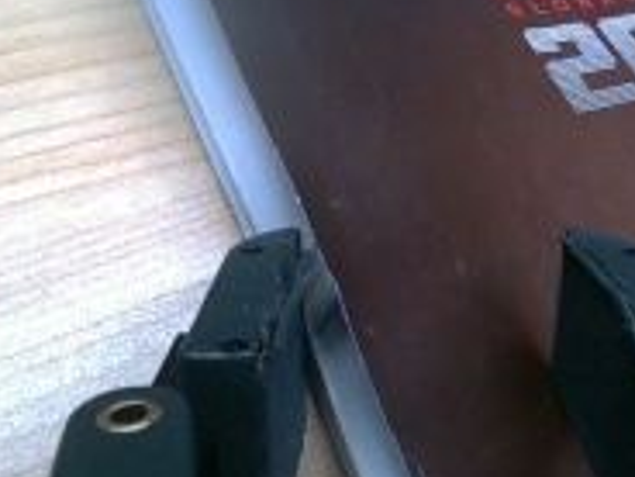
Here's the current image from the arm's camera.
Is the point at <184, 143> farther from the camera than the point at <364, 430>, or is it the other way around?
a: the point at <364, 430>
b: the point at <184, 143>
b
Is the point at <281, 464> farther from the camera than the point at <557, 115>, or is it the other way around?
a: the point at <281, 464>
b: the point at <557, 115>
b
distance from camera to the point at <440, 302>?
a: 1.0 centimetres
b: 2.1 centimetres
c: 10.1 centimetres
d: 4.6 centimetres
c
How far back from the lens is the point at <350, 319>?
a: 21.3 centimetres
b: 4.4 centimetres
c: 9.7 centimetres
c
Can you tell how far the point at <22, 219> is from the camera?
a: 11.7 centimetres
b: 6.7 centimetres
a
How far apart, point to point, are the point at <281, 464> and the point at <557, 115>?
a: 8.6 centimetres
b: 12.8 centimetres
a
